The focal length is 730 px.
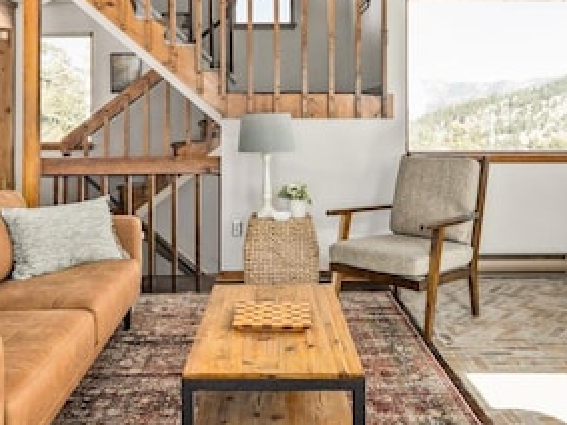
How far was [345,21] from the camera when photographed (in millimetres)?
7515

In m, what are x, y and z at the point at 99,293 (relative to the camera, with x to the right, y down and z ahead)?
(-0.87, 0.38, 3.43)

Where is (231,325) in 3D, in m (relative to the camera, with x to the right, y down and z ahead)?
(-0.22, 0.47, 3.08)

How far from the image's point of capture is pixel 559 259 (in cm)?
586

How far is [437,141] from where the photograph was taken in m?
5.93

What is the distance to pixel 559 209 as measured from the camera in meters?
5.83

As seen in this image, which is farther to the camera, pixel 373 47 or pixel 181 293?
pixel 373 47

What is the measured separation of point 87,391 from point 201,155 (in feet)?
11.1

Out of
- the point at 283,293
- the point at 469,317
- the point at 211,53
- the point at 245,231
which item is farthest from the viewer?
the point at 211,53

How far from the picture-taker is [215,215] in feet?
26.0

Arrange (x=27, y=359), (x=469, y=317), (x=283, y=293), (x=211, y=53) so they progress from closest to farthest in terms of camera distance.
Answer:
(x=27, y=359) < (x=283, y=293) < (x=469, y=317) < (x=211, y=53)

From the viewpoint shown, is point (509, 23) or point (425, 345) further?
point (509, 23)

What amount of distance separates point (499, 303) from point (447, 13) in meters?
2.36

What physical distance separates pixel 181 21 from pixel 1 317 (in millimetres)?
4959

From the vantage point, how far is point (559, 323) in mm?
4547

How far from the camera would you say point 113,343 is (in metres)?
4.05

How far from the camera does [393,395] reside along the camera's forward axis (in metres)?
3.32

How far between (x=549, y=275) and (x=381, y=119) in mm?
1841

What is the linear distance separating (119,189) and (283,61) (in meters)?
2.17

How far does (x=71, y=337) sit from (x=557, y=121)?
14.7 ft

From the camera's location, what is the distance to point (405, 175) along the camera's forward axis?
16.8ft

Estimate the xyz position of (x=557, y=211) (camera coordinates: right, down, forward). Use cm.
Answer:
(219, -1, 583)

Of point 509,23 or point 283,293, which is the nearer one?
point 283,293
